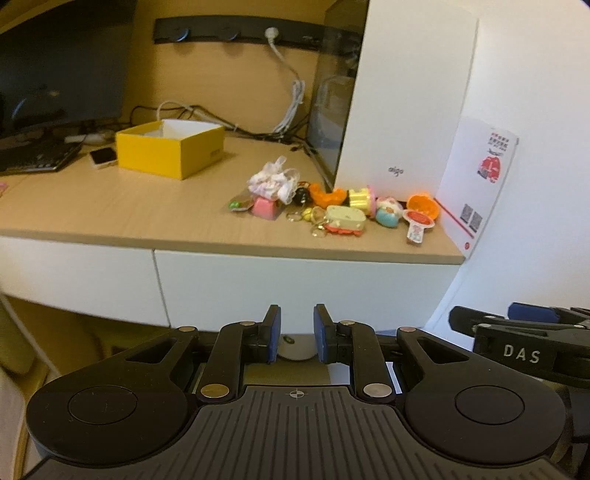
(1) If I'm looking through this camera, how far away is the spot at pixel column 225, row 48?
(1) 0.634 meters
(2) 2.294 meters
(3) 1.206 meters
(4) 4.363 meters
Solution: 1
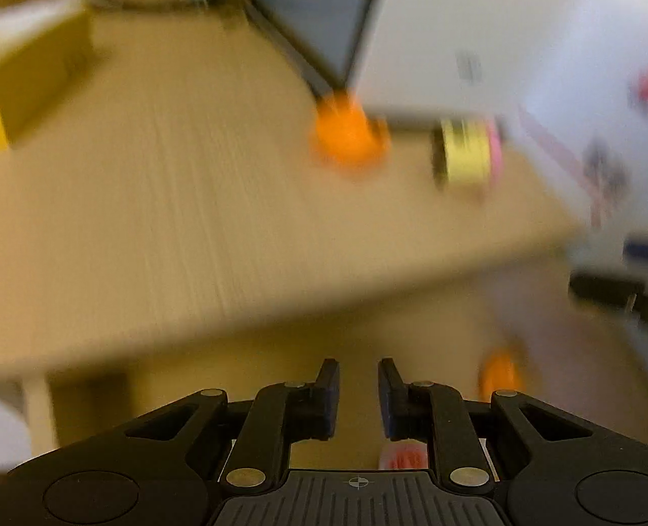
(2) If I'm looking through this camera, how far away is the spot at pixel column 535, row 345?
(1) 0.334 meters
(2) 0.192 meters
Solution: 1
